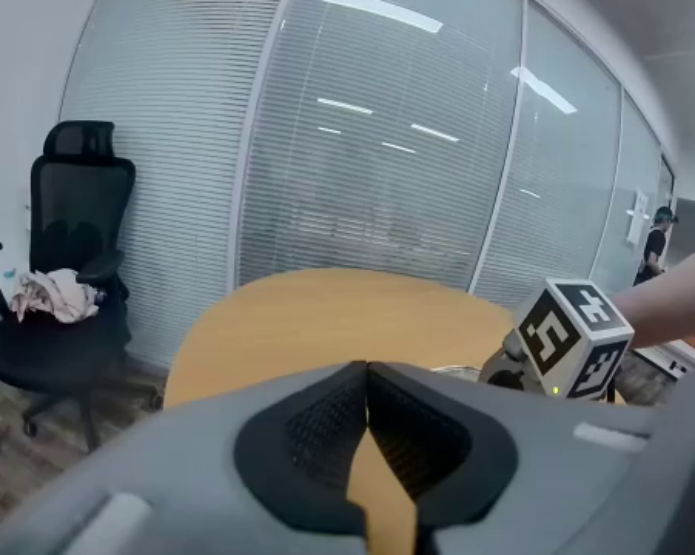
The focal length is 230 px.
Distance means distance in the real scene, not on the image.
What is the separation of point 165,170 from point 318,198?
63.9 centimetres

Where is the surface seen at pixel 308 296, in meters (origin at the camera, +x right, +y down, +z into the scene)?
(-0.102, 0.052, 0.618)

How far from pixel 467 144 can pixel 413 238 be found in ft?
1.57

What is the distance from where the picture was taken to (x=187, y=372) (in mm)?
299

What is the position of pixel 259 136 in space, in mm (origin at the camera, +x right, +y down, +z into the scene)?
(-340, -521, 755)

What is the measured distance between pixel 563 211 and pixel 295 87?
4.910 ft

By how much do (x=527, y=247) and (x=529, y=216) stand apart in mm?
167

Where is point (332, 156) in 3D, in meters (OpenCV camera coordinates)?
(-0.063, -0.454, 0.803)

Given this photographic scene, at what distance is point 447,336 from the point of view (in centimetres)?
54.0

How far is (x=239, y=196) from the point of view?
0.81 metres

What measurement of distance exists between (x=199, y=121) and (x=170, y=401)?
930 mm

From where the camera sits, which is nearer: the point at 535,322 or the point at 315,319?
the point at 535,322

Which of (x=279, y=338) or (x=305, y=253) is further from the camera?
(x=305, y=253)

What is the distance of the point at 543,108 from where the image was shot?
0.75 meters

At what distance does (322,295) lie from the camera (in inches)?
25.31

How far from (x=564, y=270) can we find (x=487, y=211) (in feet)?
2.59

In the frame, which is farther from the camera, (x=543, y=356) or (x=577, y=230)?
(x=577, y=230)

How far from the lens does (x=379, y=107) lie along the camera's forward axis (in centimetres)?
74.2

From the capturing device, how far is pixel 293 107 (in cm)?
72.2

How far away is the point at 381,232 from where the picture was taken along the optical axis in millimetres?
926

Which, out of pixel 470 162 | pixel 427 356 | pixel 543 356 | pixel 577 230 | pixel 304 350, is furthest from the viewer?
pixel 577 230

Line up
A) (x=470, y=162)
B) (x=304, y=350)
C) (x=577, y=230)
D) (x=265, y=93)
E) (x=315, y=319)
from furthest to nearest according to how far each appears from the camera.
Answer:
(x=577, y=230), (x=470, y=162), (x=265, y=93), (x=315, y=319), (x=304, y=350)

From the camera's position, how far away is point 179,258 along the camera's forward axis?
0.89m
